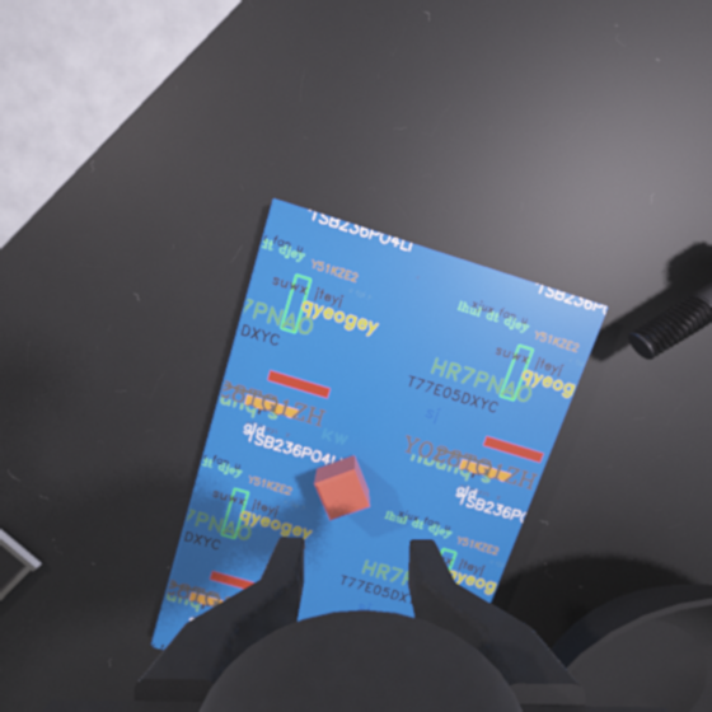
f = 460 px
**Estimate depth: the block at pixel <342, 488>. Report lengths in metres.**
0.213m.

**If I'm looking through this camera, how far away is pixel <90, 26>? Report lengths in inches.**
39.0in.

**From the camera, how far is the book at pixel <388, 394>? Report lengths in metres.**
0.227m.

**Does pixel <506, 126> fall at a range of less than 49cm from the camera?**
Yes.

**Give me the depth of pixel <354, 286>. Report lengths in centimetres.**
21.8cm.

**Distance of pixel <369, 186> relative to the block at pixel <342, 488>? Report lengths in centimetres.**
14.5cm.

